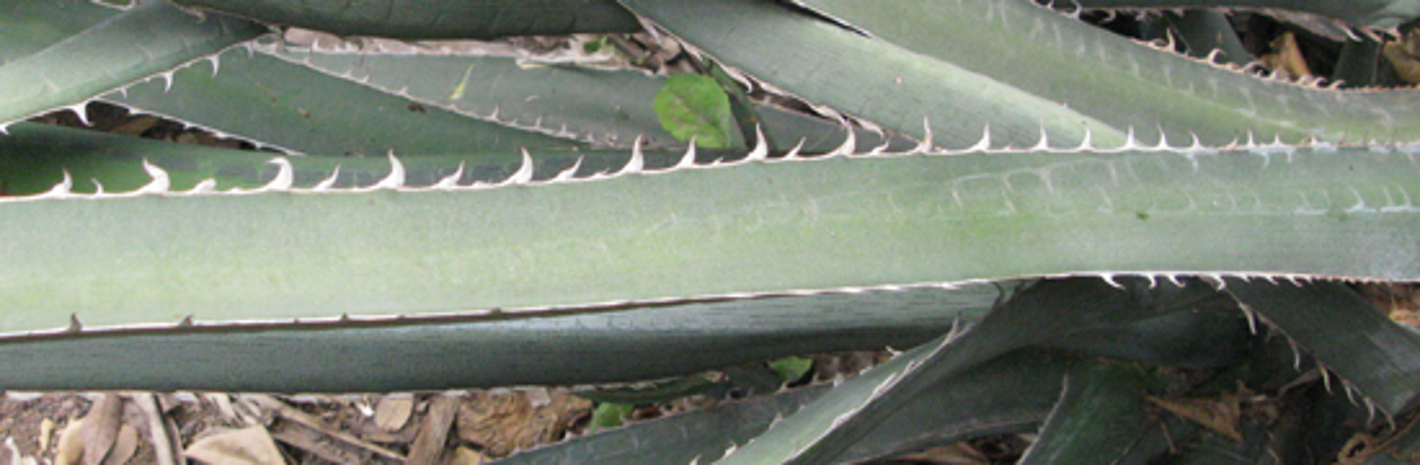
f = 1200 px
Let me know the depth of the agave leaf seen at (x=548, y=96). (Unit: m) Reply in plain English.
That's 0.370 metres.
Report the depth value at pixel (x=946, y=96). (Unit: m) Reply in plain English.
About 0.279 metres.
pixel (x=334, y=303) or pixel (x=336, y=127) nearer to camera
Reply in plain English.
Closer: pixel (x=334, y=303)
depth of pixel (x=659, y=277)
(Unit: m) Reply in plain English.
0.217 metres or so.
